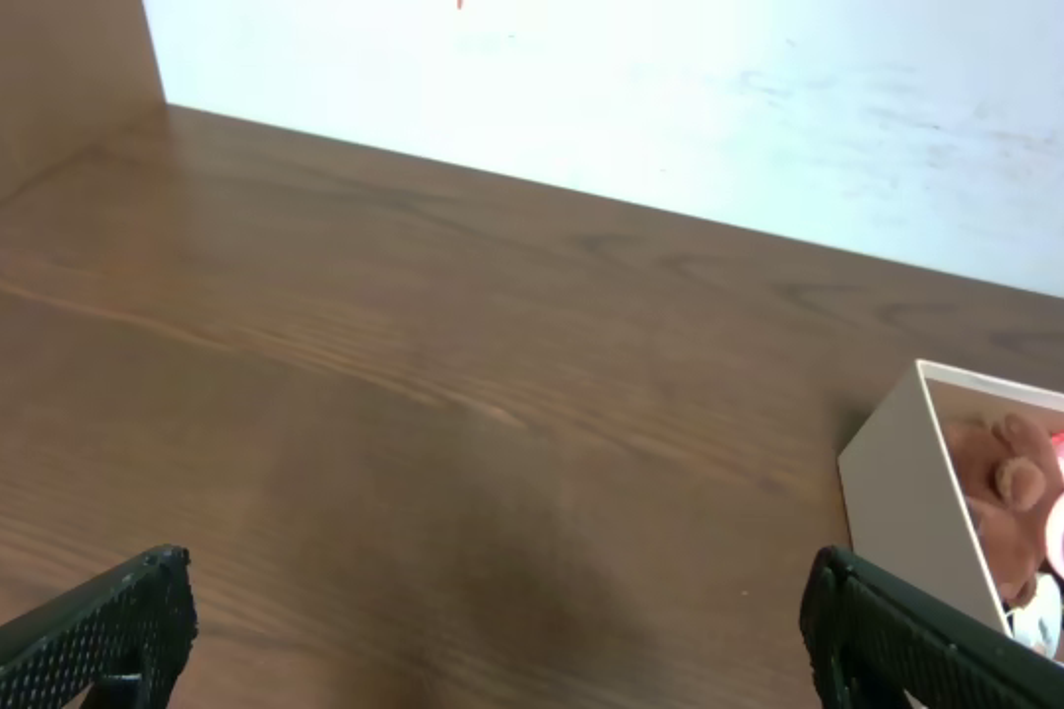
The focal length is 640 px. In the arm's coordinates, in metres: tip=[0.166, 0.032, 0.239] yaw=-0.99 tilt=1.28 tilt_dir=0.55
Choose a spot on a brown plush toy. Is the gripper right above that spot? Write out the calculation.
Brown plush toy: pixel (1003, 455)
Spot straight below the gripper: below the picture
Offset right in the picture ≈ 0.303 m
Offset up in the picture ≈ 0.174 m
Picture right, in the arm's axes = (cos(yaw), sin(yaw)) = (cos(-0.99), sin(-0.99)) = (0.549, -0.836)
Picture up, in the arm's axes = (-sin(yaw), cos(yaw)) = (0.836, 0.549)
Move = offset right × picture right + offset up × picture up = 0.303 × (0.549, -0.836) + 0.174 × (0.836, 0.549) = (0.312, -0.158) m
Goal = tip + move = (0.166, 0.032) + (0.312, -0.158) = (0.478, -0.126) m
Length of the move = √(0.312² + (-0.158)²) = 0.350 m
Lined up (within 0.02 m)? 0.350 ≥ 0.02, so no
